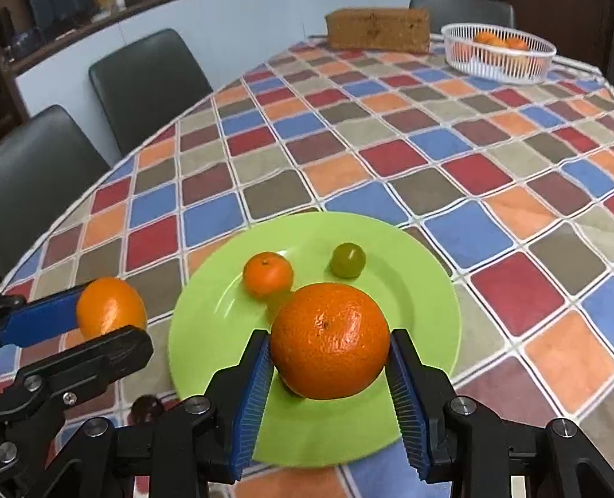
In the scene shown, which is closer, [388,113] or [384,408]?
[384,408]

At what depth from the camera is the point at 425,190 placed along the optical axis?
36.2cm

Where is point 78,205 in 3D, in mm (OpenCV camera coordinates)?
(-360, -66, 470)

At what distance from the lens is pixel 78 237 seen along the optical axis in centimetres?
41.2

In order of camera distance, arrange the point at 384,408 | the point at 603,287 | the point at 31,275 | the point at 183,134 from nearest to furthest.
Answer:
the point at 384,408 < the point at 603,287 < the point at 31,275 < the point at 183,134

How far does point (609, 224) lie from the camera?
0.928 ft

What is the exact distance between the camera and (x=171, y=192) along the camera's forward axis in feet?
1.436

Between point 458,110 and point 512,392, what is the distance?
44.1 centimetres

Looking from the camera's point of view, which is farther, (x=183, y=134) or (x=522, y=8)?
(x=522, y=8)

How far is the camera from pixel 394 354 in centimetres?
10.2

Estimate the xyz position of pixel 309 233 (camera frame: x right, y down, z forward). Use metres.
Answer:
(0.002, -0.014, 0.319)

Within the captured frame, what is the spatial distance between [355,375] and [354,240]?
21.0 cm

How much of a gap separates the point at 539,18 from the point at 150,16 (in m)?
2.065

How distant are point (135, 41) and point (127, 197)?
2.704ft

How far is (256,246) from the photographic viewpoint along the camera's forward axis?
0.317 metres

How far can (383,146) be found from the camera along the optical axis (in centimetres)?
43.3

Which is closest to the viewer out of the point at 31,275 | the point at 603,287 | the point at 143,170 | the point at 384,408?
the point at 384,408

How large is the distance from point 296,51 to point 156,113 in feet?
1.531

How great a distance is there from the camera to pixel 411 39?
70.4cm

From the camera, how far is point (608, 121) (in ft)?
1.424

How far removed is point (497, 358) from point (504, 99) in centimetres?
48.6

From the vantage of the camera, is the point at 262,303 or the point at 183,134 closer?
the point at 262,303

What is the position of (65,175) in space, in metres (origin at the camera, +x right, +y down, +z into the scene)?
(-0.603, -0.178, 0.714)
